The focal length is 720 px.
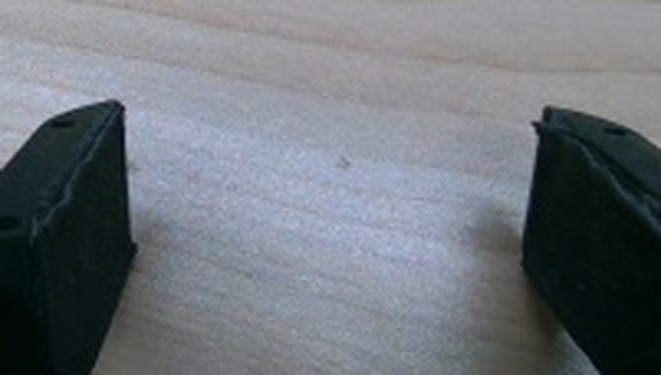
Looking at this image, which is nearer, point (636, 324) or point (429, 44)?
point (636, 324)

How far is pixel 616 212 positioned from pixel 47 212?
5.7 cm

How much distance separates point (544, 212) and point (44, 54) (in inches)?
3.32

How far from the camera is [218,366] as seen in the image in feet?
0.327

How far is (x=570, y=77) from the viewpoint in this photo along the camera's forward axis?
125 millimetres

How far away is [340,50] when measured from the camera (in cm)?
12.3

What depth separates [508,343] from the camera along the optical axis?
0.105 metres

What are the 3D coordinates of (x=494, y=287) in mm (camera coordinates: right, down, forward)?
(24, 14, 108)

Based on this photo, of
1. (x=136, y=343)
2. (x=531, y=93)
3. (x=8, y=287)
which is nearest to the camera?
(x=8, y=287)

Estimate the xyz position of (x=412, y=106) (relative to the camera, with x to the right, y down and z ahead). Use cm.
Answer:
(1.3, -1.4, 12.0)

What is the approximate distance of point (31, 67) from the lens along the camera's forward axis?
11.7 centimetres

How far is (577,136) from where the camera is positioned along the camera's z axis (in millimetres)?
83

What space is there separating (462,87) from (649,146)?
0.140 feet

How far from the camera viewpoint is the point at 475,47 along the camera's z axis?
0.126m

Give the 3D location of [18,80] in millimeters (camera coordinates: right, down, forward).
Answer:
(-53, -18, 116)

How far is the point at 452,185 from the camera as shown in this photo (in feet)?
0.375

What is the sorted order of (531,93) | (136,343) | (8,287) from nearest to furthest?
(8,287) → (136,343) → (531,93)

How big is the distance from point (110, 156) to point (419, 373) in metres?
0.051

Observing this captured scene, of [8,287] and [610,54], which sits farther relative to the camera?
[610,54]

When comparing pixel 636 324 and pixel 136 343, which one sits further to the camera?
pixel 136 343

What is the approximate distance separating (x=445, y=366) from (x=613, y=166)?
0.039 meters

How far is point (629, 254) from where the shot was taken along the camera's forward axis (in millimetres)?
74

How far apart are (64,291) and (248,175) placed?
0.046 meters
